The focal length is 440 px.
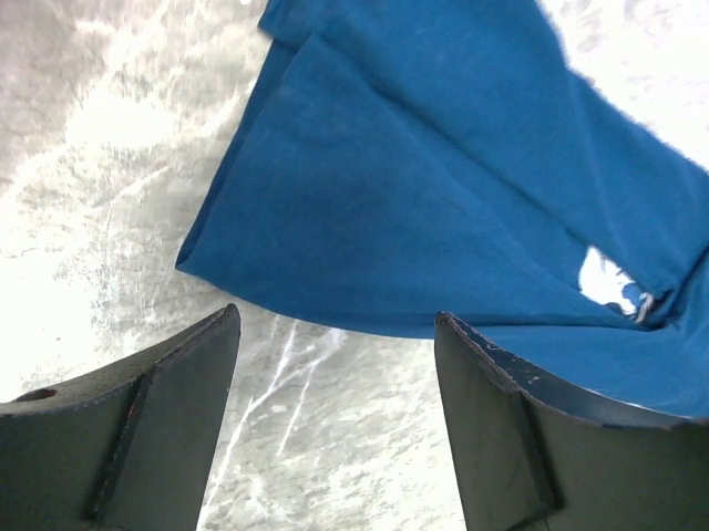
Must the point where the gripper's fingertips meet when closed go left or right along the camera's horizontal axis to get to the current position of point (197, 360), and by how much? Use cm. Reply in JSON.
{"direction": "left", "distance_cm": 3.4}

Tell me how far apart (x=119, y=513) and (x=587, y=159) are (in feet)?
1.034

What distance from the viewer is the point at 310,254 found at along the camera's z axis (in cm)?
23.6

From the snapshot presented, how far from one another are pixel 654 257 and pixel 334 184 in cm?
28.7

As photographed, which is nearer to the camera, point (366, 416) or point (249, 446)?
point (249, 446)

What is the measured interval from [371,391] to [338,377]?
2.7cm

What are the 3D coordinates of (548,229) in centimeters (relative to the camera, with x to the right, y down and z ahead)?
(13.7, -2.7, 30.2)

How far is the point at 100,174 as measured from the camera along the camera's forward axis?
0.190 metres

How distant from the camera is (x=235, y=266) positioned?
0.219 m

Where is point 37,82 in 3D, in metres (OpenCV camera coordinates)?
(-0.128, -0.076, 0.174)

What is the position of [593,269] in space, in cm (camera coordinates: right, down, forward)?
(18.7, 0.1, 33.5)

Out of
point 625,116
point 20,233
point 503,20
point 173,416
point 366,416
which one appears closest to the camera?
point 173,416

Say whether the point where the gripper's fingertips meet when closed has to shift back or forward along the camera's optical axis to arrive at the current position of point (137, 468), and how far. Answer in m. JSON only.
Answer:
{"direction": "back", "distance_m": 0.068}

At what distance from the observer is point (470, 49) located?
239 mm

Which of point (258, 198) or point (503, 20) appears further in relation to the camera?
point (503, 20)

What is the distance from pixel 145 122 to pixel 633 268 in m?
0.362

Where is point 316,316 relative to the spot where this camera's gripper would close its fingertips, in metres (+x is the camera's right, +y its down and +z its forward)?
(-0.015, 0.010, 0.096)

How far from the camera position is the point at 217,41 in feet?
0.648

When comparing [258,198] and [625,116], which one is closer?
[258,198]

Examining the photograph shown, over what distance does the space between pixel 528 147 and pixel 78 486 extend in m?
0.279

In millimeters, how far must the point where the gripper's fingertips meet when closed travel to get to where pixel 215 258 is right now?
93

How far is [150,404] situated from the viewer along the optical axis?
0.085 m

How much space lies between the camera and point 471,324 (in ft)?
0.953

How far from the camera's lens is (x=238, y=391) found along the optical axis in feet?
0.784

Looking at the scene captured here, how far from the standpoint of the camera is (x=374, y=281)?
0.255 metres

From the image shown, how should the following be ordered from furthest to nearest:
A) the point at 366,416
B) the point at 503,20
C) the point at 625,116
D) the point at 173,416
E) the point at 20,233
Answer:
the point at 625,116
the point at 366,416
the point at 503,20
the point at 20,233
the point at 173,416

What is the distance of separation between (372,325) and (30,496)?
211 millimetres
